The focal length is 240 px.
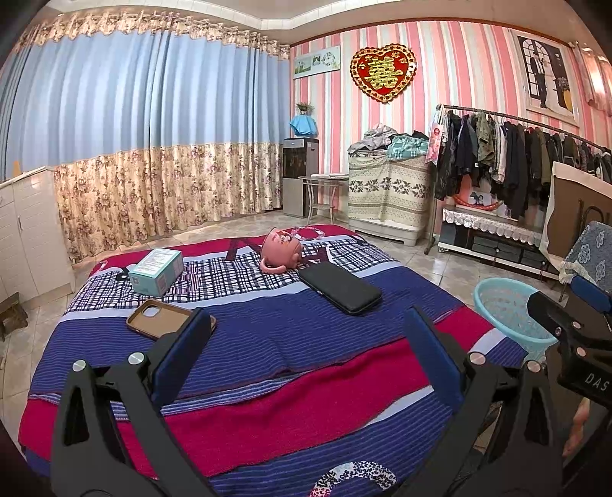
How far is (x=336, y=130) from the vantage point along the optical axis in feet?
8.881

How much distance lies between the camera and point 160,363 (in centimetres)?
6.2

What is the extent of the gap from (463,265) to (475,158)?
906 millimetres

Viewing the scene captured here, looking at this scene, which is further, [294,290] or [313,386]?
[294,290]

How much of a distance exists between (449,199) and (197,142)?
2.675 metres

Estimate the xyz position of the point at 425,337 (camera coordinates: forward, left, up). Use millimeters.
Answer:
(83, -49, -39)

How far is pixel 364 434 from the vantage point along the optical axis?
0.163 m

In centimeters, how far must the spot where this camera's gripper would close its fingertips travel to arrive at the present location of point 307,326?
21.0

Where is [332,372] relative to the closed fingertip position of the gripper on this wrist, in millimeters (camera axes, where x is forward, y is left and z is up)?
(108, -30, -112)

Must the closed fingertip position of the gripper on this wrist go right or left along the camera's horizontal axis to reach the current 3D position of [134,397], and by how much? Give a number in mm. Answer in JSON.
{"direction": "left", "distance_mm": 48}

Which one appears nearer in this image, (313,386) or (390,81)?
(313,386)

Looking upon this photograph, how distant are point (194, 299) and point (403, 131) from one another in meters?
2.567

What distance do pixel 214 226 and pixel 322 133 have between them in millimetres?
1792

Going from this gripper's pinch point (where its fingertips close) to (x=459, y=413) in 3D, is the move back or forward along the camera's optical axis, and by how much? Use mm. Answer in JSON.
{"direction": "back", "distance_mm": 91}

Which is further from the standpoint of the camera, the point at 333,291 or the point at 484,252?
the point at 484,252

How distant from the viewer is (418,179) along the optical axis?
184.7 centimetres

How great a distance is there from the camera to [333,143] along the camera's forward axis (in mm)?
2788

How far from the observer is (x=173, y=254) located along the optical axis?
423 mm

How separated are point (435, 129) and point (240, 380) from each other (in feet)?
6.972

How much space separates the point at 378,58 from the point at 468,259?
94.92 inches

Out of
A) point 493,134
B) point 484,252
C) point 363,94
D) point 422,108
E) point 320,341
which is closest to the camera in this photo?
point 320,341

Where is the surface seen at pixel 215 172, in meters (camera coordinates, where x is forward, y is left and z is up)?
(2.482, 1.035, 0.813)

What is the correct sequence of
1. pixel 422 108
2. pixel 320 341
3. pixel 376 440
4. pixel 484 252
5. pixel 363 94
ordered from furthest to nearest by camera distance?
pixel 363 94
pixel 422 108
pixel 484 252
pixel 320 341
pixel 376 440

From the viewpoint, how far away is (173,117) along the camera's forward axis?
188.0cm

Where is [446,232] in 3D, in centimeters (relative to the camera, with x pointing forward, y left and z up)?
(187.7, -128.3, 9.7)

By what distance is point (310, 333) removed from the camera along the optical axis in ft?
1.018

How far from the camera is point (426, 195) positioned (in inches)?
75.50
